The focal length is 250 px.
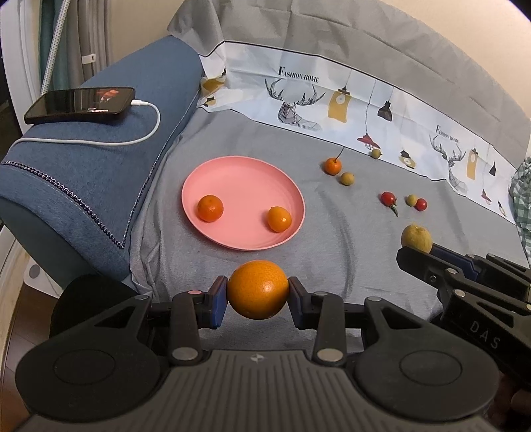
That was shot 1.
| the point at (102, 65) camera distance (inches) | 27.2 |
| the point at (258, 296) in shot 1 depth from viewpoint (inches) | 5.0 |
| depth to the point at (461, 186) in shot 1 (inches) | 26.3 |
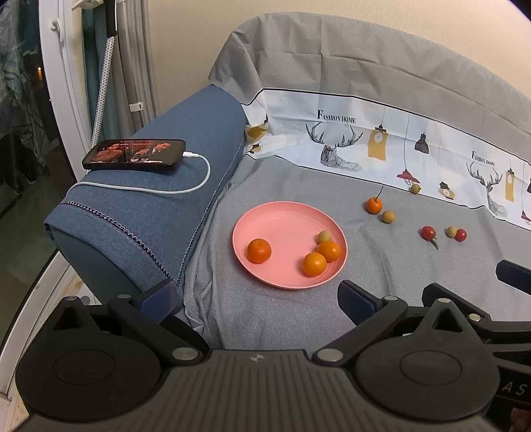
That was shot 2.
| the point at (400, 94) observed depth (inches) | 24.1 |
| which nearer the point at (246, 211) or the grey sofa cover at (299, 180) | point at (246, 211) |
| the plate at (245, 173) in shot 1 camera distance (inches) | 17.9 |
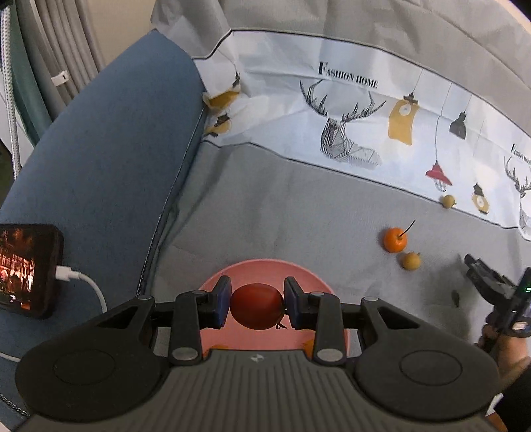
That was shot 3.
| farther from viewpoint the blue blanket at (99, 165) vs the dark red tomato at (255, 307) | blue blanket |
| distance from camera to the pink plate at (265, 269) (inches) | 12.1 |
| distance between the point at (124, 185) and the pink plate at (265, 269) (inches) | 7.7 |
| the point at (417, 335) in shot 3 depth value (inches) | 2.4 |
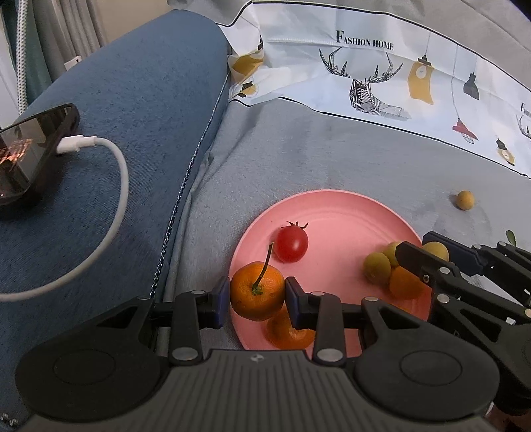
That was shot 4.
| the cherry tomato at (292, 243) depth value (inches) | 8.7 |
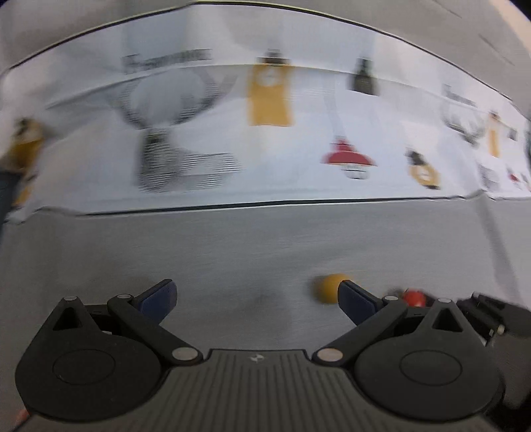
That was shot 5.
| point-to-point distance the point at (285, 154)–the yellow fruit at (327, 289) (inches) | 6.9 |
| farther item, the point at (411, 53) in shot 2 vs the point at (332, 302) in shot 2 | point at (411, 53) in shot 2 |
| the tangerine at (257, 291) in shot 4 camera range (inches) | 5.4 |
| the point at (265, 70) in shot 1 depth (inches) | 25.2 |
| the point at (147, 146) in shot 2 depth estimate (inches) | 13.8 |
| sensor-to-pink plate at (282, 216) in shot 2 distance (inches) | 19.2 |
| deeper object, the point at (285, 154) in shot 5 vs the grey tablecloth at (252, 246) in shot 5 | point at (285, 154) in shot 5 |
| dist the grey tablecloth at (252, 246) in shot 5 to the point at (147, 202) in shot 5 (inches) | 4.9 |
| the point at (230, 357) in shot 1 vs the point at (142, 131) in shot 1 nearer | point at (230, 357) in shot 1 |
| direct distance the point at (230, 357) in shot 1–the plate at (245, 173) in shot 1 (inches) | 16.4 |
